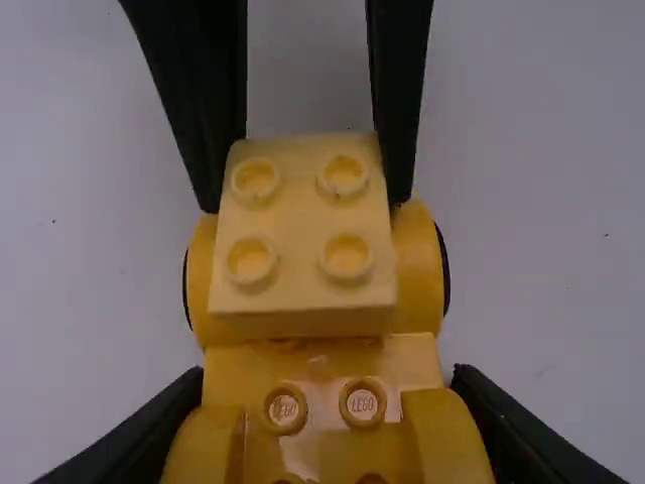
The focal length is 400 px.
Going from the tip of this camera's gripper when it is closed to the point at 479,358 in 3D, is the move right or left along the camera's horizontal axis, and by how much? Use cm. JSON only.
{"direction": "right", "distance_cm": 3.9}

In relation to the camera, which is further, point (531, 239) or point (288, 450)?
point (531, 239)

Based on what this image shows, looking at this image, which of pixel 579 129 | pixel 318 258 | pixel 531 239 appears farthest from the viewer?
pixel 579 129

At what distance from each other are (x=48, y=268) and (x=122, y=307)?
0.03m

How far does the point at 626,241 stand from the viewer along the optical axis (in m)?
0.12

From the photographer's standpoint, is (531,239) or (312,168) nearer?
(312,168)

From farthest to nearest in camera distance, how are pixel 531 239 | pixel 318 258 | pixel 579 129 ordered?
pixel 579 129 > pixel 531 239 > pixel 318 258

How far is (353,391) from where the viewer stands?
0.08 metres

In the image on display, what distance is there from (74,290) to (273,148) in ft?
0.27

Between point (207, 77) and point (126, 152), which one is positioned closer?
point (207, 77)

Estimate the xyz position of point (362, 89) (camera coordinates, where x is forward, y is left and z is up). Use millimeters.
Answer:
(154, -12, 61)

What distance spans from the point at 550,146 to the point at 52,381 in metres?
0.17

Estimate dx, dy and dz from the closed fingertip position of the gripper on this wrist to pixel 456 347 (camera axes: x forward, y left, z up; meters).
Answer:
(0.012, -0.033, 0.007)

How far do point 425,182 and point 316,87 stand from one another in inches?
2.37

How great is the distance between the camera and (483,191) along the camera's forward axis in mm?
130

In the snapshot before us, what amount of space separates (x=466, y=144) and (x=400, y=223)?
0.07 m

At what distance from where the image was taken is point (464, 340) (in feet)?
0.35

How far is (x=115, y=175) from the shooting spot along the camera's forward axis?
13.7cm

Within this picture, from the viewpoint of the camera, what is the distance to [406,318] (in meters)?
0.09

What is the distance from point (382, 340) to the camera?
84 mm

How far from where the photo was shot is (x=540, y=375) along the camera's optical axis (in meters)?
0.10

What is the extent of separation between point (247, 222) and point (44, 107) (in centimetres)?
13.6

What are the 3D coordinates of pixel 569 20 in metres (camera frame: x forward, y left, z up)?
(0.171, -0.105, 0.099)

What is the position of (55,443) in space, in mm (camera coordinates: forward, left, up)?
(98, 69, -50)

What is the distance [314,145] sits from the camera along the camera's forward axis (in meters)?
0.08

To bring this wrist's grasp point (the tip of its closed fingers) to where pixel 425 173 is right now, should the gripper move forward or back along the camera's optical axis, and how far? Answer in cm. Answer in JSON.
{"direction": "forward", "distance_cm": 3.9}

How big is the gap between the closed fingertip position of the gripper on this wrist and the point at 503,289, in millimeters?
57
